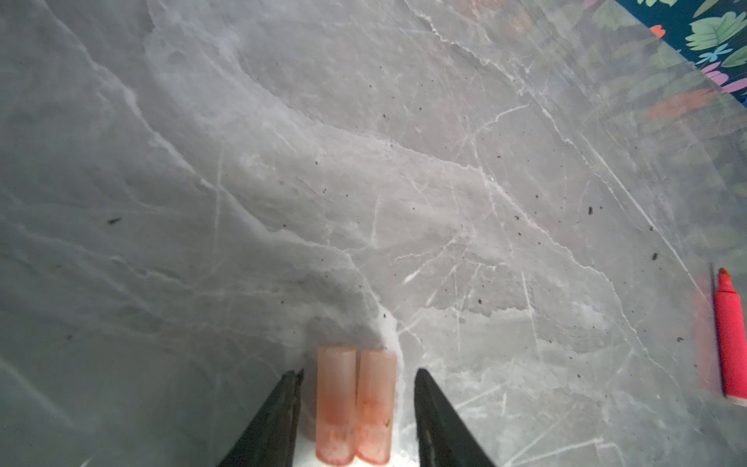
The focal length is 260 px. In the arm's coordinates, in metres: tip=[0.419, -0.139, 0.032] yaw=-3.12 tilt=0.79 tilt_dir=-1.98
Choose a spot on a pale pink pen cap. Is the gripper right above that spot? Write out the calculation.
Pale pink pen cap: at (377, 380)
Spot straight below the gripper: (349, 382)
Error right in the picture ~ 0.012 m
Error up in the picture ~ 0.000 m
Picture right, in the arm's axes = (cos(yaw), sin(yaw)) = (cos(-3.12), sin(-3.12)) = (-1.000, -0.022)
Picture up, in the arm's axes = (-sin(yaw), cos(yaw)) = (0.022, -1.000)
Move = error right * picture right + error up * picture up = 0.012 * (-1.000, -0.022) + 0.000 * (0.022, -1.000) = (-0.012, 0.000) m
Target = tip + move = (0.419, -0.139) + (-0.012, 0.000) = (0.407, -0.139) m
Distance to move = sqrt((-0.012)**2 + 0.000**2) = 0.012 m
Lined up (within 0.02 m)? 0.012 < 0.02, so yes
